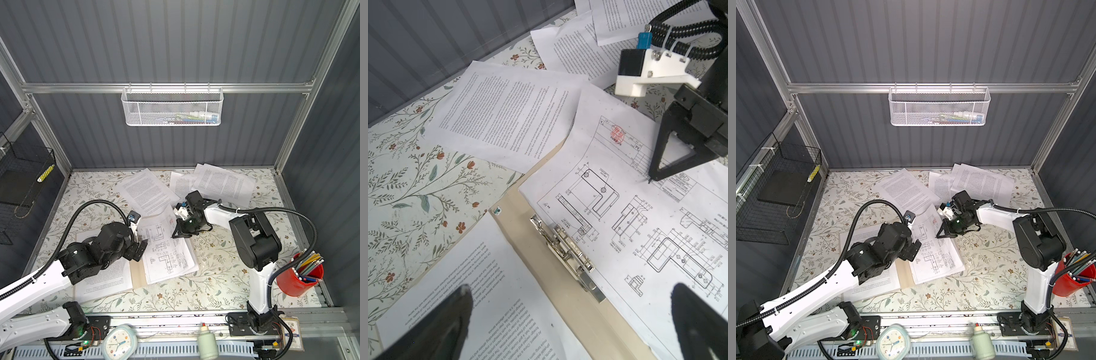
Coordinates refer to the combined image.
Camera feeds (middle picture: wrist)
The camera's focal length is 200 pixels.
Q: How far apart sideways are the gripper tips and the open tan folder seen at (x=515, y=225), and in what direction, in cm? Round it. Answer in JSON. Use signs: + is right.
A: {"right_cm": -8}
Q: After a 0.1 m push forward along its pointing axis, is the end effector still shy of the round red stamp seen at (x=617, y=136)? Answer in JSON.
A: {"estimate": true}
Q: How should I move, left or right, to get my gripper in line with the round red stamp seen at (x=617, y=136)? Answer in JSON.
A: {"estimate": "right"}
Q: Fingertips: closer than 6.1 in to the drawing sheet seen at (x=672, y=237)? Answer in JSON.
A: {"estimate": false}
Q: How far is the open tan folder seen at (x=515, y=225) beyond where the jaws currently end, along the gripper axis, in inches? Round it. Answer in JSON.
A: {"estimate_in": 7}
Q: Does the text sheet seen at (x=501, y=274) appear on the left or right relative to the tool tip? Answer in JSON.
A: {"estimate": "left"}
